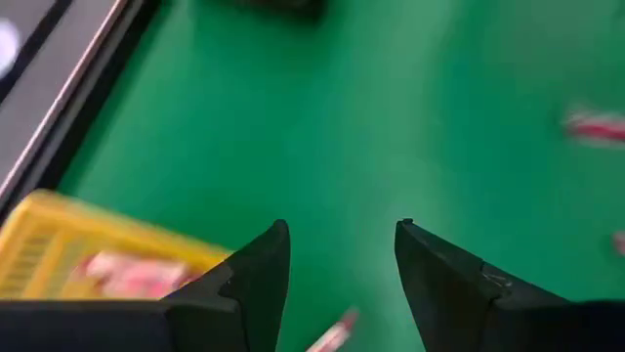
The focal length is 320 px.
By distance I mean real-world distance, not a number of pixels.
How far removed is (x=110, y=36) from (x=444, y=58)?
0.284 meters

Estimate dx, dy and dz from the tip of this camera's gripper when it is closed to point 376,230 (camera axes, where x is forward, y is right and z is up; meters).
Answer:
(0.124, 0.035, -0.018)

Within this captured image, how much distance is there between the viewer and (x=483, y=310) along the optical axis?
5.9cm

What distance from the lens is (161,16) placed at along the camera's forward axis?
0.283 m

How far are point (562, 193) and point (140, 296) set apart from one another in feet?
1.036

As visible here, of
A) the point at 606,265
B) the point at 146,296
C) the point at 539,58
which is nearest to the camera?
the point at 146,296

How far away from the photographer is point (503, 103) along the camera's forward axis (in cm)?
26.5

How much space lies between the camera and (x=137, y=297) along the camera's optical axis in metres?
0.204

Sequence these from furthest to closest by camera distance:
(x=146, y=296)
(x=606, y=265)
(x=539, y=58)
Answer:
(x=539, y=58)
(x=606, y=265)
(x=146, y=296)

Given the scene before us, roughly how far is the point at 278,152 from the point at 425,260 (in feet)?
0.595

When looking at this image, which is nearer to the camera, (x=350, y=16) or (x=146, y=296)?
(x=146, y=296)

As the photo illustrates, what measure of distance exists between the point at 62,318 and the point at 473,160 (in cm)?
26.6

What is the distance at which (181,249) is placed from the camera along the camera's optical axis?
0.192 m

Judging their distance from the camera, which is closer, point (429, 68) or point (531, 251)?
point (531, 251)

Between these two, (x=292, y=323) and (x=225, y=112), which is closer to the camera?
(x=292, y=323)

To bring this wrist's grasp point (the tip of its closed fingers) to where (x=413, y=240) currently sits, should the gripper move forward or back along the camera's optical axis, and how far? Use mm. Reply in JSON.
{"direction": "back", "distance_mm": 21}

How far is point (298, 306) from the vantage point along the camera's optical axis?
0.217 m

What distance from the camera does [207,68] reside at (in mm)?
269

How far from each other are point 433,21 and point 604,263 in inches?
9.37

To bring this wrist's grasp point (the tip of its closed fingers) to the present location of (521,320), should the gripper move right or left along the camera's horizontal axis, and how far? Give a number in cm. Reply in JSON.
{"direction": "right", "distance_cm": 2.3}

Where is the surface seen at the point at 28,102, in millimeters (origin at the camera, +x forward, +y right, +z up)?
(253, -232, 62)

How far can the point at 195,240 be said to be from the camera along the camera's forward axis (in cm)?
22.9

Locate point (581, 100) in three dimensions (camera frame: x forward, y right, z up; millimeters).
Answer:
(266, 227, 67)

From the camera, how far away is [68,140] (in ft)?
0.776

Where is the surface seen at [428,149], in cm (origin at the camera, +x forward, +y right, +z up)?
(25.2, 9.0, 2.4)

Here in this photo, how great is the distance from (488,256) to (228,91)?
0.787 feet

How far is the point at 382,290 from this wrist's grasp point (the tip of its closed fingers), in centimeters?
13.2
